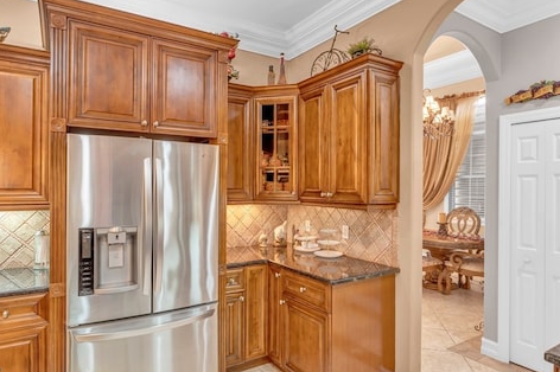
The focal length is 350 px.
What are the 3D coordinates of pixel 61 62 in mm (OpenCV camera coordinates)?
(-1367, -773, 2135)

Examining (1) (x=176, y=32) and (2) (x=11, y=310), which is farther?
(1) (x=176, y=32)

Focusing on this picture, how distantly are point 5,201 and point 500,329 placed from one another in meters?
4.25

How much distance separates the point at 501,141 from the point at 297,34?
7.44 ft

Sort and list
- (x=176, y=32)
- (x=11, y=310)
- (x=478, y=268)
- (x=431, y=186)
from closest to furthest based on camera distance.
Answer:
(x=11, y=310)
(x=176, y=32)
(x=478, y=268)
(x=431, y=186)

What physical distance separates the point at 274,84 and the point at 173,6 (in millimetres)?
1229

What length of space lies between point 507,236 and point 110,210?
11.2 ft

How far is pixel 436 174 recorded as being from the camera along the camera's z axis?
6216mm

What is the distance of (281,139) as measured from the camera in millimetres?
3524

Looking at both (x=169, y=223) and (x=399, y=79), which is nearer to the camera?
(x=169, y=223)

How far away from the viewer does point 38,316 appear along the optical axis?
7.10 ft

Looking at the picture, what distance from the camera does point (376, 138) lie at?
270 centimetres

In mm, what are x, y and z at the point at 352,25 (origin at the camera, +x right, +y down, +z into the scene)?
(652, -1459, 3263)

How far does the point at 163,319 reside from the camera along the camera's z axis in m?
2.37

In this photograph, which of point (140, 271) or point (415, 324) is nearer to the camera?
point (140, 271)

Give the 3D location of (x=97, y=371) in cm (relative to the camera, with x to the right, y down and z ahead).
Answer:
(-116, 117, 216)

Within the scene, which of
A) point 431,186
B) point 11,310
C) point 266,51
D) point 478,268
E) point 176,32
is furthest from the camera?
point 431,186

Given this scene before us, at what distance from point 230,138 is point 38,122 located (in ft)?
5.15

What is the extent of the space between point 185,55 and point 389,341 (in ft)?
8.83

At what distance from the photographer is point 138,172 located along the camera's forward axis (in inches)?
89.6

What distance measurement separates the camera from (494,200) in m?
3.49

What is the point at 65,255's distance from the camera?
209cm

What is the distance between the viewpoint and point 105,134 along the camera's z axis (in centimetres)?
249
